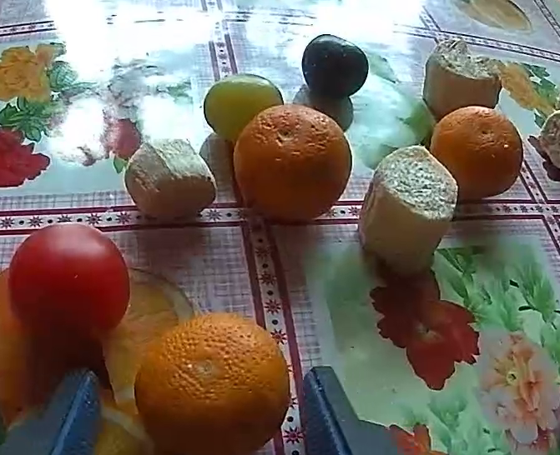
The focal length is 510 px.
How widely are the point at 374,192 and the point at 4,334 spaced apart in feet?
0.37

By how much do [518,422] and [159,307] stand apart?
4.44 inches

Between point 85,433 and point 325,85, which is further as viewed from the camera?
point 325,85

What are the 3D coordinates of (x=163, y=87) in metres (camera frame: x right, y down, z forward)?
(-0.045, -0.057, 0.198)

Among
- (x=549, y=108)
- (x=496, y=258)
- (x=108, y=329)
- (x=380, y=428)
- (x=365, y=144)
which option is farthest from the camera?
(x=549, y=108)

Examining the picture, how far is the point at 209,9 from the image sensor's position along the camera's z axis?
0.24 metres

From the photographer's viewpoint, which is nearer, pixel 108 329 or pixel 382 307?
pixel 108 329

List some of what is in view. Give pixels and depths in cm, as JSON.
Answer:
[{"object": "red tomato", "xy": [68, 277], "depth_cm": 11.2}, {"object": "orange", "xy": [212, 386], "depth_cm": 10.0}, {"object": "dark plum", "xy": [335, 65], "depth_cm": 19.8}, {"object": "yellow-green fruit", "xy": [243, 102], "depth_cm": 16.8}]

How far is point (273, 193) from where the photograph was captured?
15.0cm

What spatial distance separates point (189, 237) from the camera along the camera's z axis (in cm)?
15.5

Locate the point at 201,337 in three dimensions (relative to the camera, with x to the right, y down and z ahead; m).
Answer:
(-0.016, 0.023, 0.107)

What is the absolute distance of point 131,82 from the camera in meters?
0.20

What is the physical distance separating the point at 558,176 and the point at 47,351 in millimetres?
218

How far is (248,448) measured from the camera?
0.339ft

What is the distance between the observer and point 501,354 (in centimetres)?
14.9

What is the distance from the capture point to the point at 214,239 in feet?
0.51

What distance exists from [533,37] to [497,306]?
0.734 ft

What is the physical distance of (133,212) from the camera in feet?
0.52
